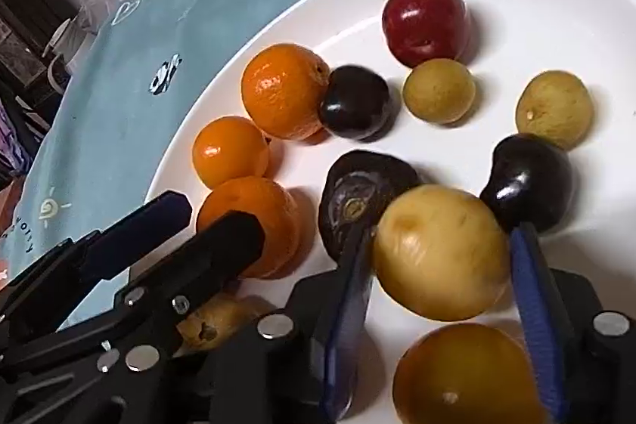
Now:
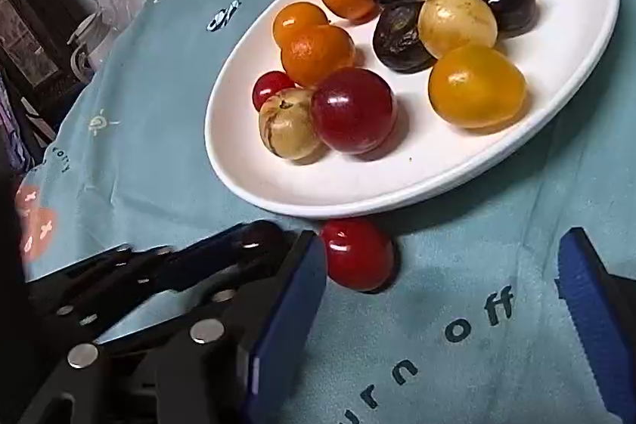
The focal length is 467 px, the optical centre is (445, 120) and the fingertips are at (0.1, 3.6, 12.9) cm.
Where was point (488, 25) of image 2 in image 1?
[491, 276]
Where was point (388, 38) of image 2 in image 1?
[338, 228]
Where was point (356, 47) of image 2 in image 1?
[299, 194]
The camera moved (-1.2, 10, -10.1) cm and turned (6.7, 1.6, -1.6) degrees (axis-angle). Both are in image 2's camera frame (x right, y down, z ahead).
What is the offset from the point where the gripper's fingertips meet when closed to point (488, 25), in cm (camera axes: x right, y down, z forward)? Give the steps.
Match in image 1: (491, 276)
Lens distortion: small
Corrected for the turn = (491, 276) rotated by (-6.7, -1.6, 1.6) degrees = (474, 340)
Disparity in y = 340 - 25 = 315 px
Pixels from centre = 340 - 120 = 220 px
Depth = (focal length * move down - pixels from centre * move ahead) / disparity = (467 * 10 - 220 * (-10.1)) / 315 = (4670 - (-2222)) / 315 = 6892 / 315 = 21.9 cm
Right of the camera = (x - centre x) * depth / focal length = (488 - 445) * 21.9 / 467 = 2.0 cm
Down from the camera = (y - centre y) * depth / focal length = (25 - 120) * 21.9 / 467 = -4.5 cm
From the fingertips = (right, down, depth) - fingertips = (2.0, -4.5, 21.9) - (0.1, 3.6, 12.9) = (1.9, -8.1, 9.0) cm
Between the fingers? no
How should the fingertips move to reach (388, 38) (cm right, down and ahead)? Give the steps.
Match in image 1: (338, 228)
Lens distortion: small
Corrected for the turn = (338, 228) rotated by (-6.7, -1.6, 1.6) degrees = (316, 285)
Disparity in y = 285 - 38 = 247 px
Pixels from centre = 285 - 120 = 165 px
Depth = (focal length * move down - pixels from centre * move ahead) / disparity = (467 * 10 - 165 * (-10.1)) / 247 = (4670 - (-1666.5)) / 247 = 6336.5 / 247 = 25.7 cm
Right of the camera = (x - centre x) * depth / focal length = (388 - 445) * 25.7 / 467 = -3.1 cm
Down from the camera = (y - centre y) * depth / focal length = (38 - 120) * 25.7 / 467 = -4.5 cm
From the fingertips = (right, down, depth) - fingertips = (-3.1, -4.5, 25.7) - (0.1, 3.6, 12.9) = (-3.2, -8.1, 12.8) cm
Between the fingers? no
